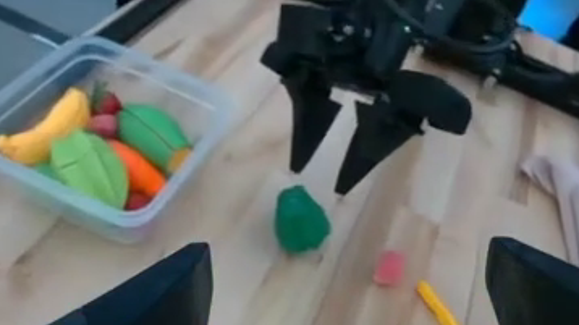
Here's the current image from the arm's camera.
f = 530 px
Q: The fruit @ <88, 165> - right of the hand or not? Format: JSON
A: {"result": false}
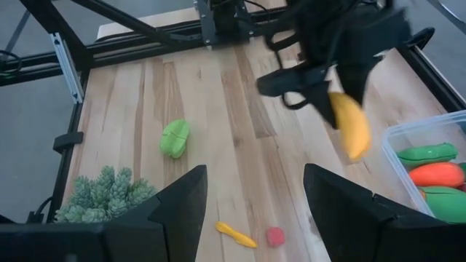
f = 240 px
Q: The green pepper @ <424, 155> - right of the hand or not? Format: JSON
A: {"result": true}
